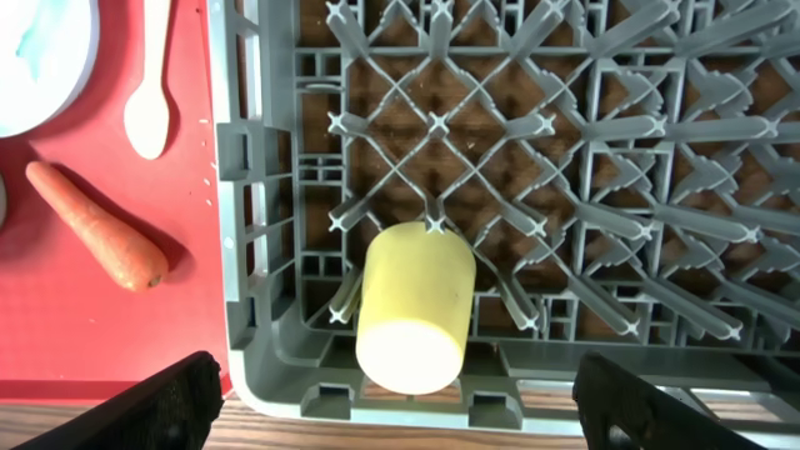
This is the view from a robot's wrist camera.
### With col = int(2 * x / width), which index would the carrot get, column 1 or column 0?
Column 0.

### Would nudging the carrot a little to the right in the camera's view make the gap between the carrot and the gripper smaller or larger?
Smaller.

